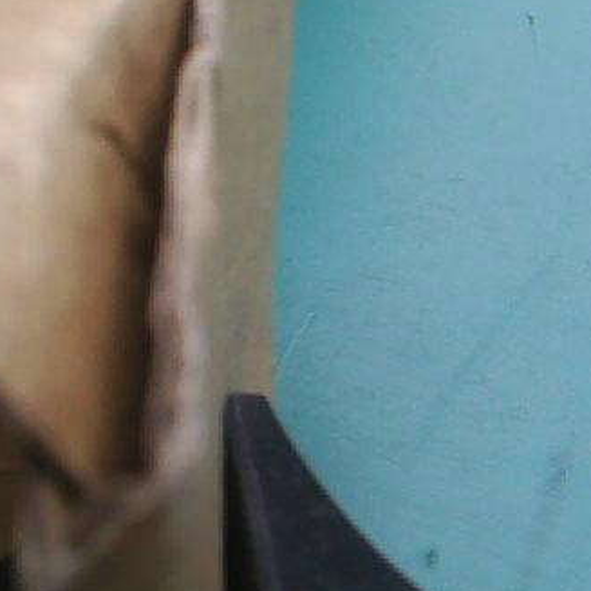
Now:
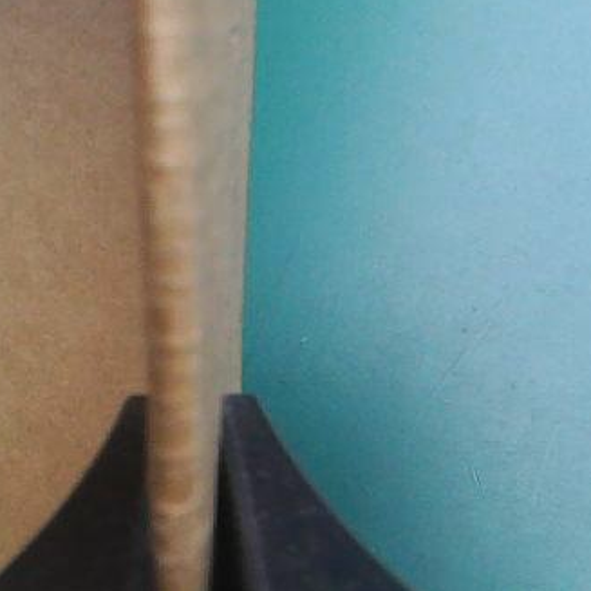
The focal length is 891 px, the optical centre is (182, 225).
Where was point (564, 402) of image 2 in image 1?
[327, 281]
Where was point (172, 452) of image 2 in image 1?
moved
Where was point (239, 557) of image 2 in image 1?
on the gripper
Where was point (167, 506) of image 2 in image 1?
moved
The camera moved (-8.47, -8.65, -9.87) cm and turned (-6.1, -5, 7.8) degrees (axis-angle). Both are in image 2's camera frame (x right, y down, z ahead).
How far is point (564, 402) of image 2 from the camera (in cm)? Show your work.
In image 1: (327, 281)
Lens distortion: small
Without the rotation = (327, 281) rotated by (6.1, 5, -7.8) degrees = (408, 160)
Shift in y = 160 - 402 = -242 px
Pixels from centre = 160 - 225 = -65 px
Depth = (focal length * move down - pixels from centre * move ahead) / shift = (891 * (-8.65) - (-65) * (-9.87)) / (-242) = (-7707.15 - 641.55) / (-242) = -8348.7 / (-242) = 34.5 cm
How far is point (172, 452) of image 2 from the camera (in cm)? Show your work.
In image 1: it moved, so can't triangulate
Depth by eye ~ 9.6 cm
